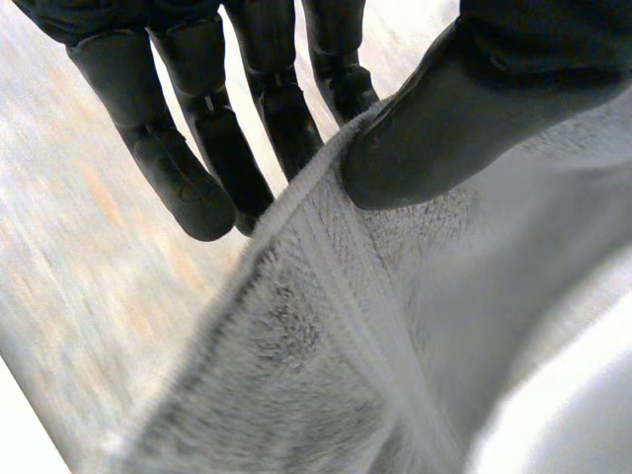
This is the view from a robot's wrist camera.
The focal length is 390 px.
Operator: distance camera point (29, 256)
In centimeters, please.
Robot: 54.6cm
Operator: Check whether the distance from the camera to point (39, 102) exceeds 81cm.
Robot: Nope
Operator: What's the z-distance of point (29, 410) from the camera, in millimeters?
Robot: 517mm
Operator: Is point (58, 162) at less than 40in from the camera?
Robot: Yep
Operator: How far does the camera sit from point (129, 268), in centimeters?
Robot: 55.5cm
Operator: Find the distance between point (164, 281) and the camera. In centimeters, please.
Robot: 55.6cm
